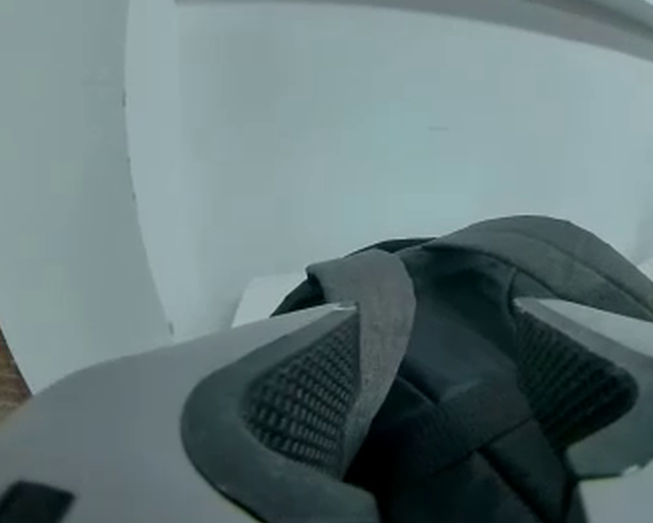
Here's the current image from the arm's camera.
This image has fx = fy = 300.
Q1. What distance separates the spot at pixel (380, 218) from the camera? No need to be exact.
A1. Around 80 cm.

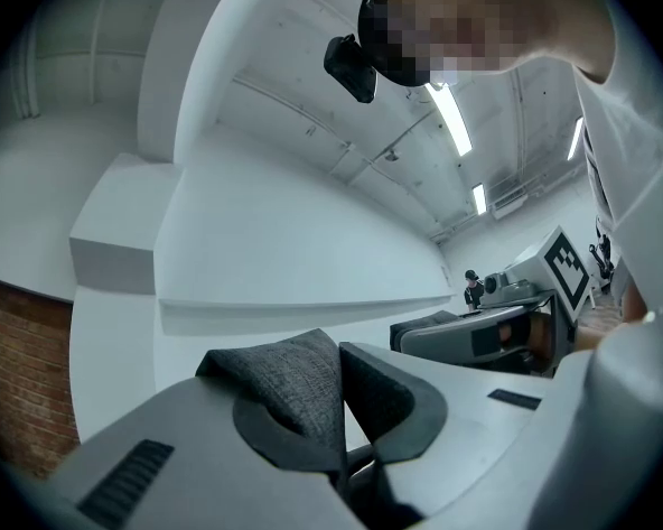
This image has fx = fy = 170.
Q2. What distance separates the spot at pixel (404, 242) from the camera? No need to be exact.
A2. Around 292 cm.

